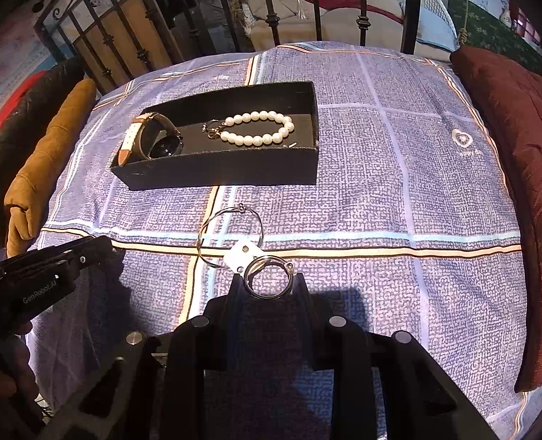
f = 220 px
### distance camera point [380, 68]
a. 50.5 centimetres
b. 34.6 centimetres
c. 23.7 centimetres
c

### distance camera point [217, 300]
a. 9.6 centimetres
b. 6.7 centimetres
a

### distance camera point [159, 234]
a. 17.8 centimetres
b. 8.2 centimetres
a

